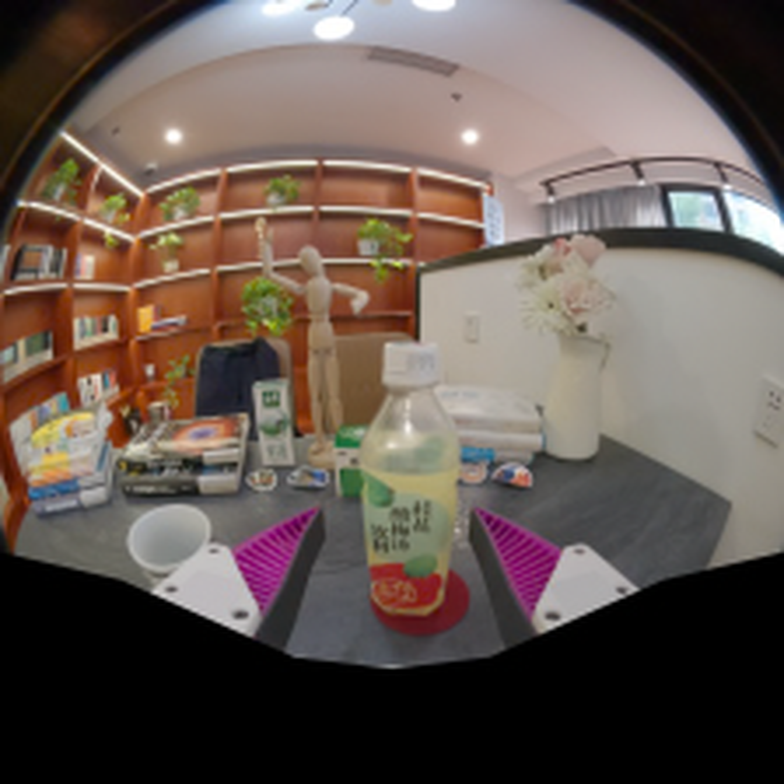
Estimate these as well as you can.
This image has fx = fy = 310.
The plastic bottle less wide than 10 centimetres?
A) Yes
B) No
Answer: A)
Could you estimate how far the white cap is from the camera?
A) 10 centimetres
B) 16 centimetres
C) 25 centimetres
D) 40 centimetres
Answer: B)
